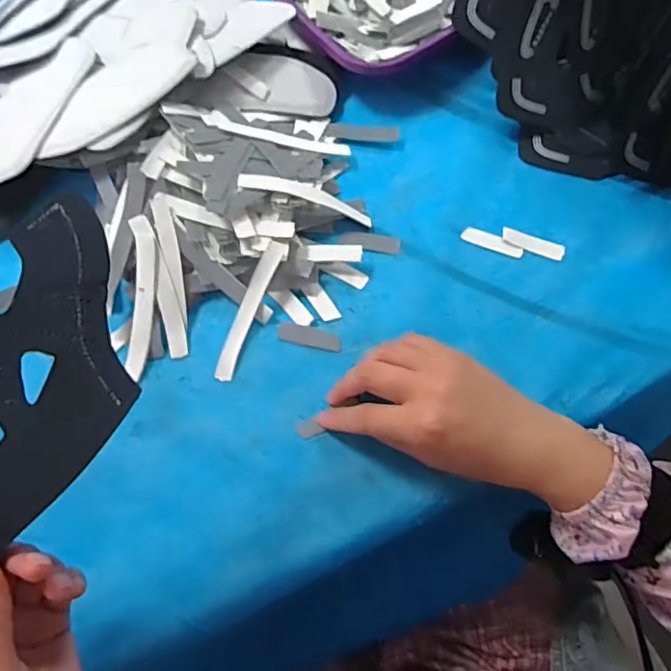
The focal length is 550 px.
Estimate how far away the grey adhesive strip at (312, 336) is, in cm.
39.8
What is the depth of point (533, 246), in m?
0.43
